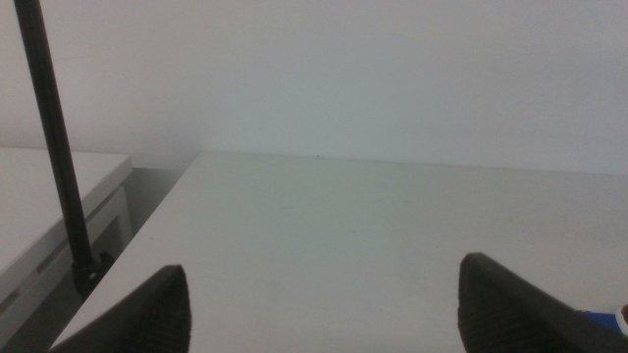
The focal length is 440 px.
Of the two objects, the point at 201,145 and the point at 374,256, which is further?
the point at 201,145

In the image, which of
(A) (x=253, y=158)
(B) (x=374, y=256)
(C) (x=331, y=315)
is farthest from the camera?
(A) (x=253, y=158)

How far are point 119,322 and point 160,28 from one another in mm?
584

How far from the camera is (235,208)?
522mm

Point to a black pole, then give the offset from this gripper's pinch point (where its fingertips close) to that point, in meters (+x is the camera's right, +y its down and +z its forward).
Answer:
(54, 147), offset (-0.263, -0.059, 0.318)

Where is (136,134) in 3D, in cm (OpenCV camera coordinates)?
(-27.4, -6.6, 67.1)

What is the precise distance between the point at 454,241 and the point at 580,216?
6.92 inches

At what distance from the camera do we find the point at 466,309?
0.374 feet

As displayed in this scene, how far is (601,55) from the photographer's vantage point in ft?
1.847

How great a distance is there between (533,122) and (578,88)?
0.220ft

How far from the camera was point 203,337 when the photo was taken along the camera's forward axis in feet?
1.121

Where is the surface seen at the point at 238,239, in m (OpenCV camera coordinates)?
(-0.083, 0.064, 0.464)

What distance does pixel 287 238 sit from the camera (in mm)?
466

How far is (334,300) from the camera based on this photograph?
0.383 m

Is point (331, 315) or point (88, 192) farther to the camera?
point (88, 192)

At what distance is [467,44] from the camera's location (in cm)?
57.2

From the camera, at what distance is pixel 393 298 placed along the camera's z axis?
387 millimetres

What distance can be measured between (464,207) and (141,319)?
0.499 metres
